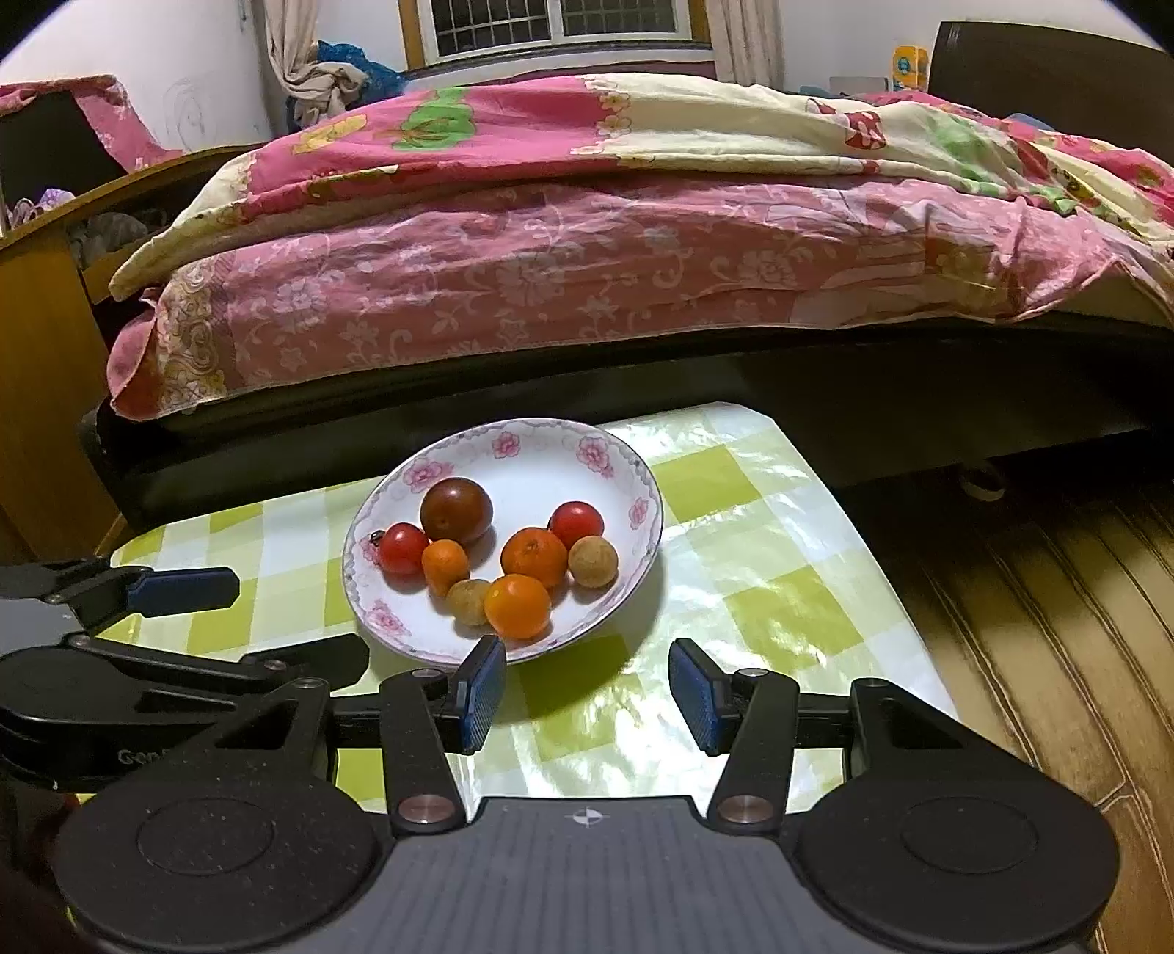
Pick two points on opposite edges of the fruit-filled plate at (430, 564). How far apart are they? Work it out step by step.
Actual size ≈ 17.5 cm
Edge pixels: (348, 598), (657, 487)
Size in the image = sqrt((657 - 348)^2 + (598 - 487)^2) = 328 px
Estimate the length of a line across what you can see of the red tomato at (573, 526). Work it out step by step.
Actual size ≈ 2.4 cm
Edge pixels: (560, 539), (594, 507)
Size in the image = sqrt((594 - 560)^2 + (539 - 507)^2) = 47 px
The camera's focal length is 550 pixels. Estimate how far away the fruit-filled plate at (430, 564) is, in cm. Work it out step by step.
Depth = focal length * actual size / size in the image = 550 * 17.5 / 328 = 29.3 cm
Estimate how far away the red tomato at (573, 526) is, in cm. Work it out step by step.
Depth = focal length * actual size / size in the image = 550 * 2.4 / 47 = 28.1 cm
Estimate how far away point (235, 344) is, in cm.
31.9
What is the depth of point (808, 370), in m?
0.377
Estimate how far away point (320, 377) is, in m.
0.342
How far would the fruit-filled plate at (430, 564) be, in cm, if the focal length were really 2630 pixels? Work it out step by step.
Depth = focal length * actual size / size in the image = 2630 * 17.5 / 328 = 140.3 cm
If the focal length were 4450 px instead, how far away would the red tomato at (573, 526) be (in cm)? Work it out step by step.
Depth = focal length * actual size / size in the image = 4450 * 2.4 / 47 = 227.2 cm
